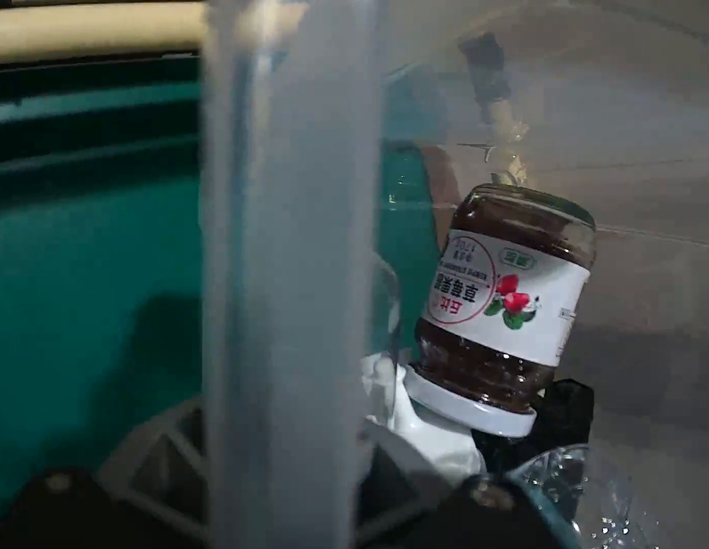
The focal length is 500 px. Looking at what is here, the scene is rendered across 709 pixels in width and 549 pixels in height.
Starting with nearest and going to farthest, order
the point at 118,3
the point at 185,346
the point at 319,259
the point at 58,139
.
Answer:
the point at 319,259
the point at 118,3
the point at 58,139
the point at 185,346

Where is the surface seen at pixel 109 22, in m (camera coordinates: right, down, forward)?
(-0.131, -0.139, 0.243)

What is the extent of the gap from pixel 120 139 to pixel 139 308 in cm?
13.6

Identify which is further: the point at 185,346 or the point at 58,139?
the point at 185,346

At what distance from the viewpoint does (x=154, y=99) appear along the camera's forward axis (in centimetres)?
37.8

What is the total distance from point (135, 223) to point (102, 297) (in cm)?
6.4

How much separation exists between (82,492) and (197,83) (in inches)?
15.67

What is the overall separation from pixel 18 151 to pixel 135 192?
0.092 metres

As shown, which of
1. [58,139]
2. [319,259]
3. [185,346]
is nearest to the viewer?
[319,259]

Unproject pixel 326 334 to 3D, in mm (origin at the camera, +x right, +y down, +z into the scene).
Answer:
(-3, 7, 56)

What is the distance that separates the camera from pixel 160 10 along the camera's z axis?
26.1 cm

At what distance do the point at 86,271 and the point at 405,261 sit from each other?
0.332 meters

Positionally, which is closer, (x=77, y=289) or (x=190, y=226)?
(x=77, y=289)

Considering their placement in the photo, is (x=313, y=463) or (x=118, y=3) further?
(x=118, y=3)

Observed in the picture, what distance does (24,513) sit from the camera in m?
0.063

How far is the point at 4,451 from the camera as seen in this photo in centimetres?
31.2

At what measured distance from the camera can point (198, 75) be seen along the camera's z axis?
40.2 cm

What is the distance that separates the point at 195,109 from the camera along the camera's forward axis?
0.403 metres

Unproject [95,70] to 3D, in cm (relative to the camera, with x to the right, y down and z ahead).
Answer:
(-19.6, -15.7, 34.4)

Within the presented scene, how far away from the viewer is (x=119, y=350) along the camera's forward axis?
0.367 meters

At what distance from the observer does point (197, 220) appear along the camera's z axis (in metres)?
0.410

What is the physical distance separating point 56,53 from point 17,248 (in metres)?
0.154

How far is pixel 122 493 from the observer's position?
0.238 feet
